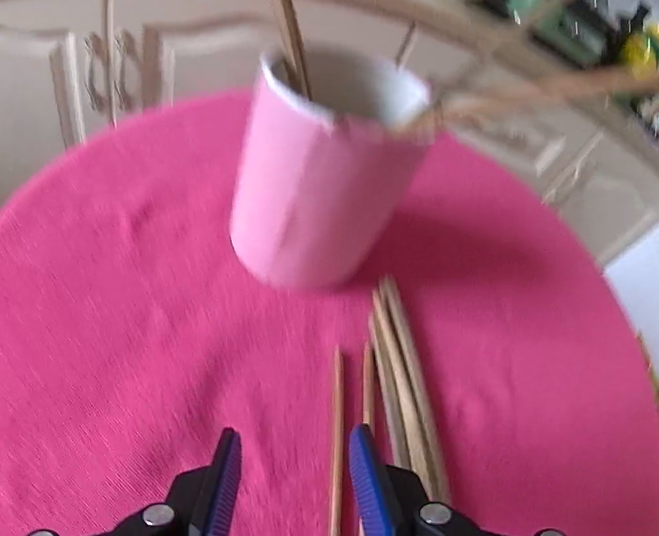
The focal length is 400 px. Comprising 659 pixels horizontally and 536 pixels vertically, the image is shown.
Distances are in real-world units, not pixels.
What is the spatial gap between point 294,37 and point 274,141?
56 millimetres

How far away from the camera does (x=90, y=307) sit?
17.7cm

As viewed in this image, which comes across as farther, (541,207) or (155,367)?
(541,207)

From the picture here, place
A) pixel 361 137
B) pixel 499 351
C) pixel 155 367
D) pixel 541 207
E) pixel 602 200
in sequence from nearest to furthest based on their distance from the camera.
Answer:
pixel 361 137
pixel 155 367
pixel 499 351
pixel 541 207
pixel 602 200

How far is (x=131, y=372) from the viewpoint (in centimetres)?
16.6

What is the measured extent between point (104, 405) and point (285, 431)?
0.09 m

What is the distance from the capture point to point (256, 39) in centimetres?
48.4

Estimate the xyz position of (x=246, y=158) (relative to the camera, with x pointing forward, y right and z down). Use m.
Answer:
(0.181, -0.038, -0.053)

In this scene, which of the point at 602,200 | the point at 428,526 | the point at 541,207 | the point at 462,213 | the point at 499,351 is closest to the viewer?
the point at 428,526

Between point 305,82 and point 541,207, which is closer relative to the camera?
point 305,82

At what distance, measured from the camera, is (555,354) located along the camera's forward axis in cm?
26.2

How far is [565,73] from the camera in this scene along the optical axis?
1.823 ft

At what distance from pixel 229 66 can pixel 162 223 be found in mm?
401

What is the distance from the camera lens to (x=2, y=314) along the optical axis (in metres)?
0.16

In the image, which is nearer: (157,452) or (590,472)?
(157,452)

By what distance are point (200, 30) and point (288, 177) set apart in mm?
446

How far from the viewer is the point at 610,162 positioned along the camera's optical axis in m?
0.66

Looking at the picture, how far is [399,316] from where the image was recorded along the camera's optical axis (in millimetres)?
222

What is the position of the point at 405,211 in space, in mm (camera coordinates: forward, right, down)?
(290, 56, -42)

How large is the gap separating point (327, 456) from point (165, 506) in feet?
0.38

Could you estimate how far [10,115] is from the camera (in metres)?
0.49

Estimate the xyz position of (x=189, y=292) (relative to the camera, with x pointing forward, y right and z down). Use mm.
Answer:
(199, -73, 12)

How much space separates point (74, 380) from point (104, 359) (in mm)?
18
